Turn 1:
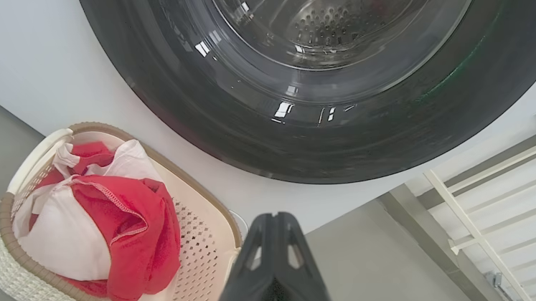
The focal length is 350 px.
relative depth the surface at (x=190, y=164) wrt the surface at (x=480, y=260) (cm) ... -139.8
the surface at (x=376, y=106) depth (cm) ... 43.7
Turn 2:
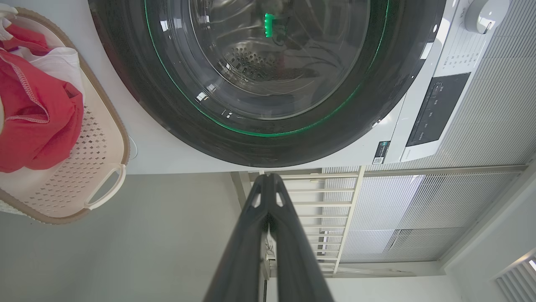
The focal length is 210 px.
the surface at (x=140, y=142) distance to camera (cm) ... 48.7
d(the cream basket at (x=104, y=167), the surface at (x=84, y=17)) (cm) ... 28.5
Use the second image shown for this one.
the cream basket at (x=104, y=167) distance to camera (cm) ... 43.2
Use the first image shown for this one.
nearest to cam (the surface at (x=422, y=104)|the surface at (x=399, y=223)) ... surface at (x=422, y=104)
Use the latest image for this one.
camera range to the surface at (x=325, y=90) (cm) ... 39.0
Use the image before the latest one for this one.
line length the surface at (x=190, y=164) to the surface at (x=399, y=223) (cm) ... 144.4
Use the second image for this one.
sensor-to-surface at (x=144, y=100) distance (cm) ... 36.7
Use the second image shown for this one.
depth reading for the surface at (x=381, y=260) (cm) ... 258.8
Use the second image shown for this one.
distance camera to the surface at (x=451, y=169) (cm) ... 163.0
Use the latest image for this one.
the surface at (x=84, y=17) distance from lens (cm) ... 32.7
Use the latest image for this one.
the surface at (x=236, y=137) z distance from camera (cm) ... 42.3
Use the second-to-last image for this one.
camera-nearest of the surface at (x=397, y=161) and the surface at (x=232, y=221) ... surface at (x=397, y=161)
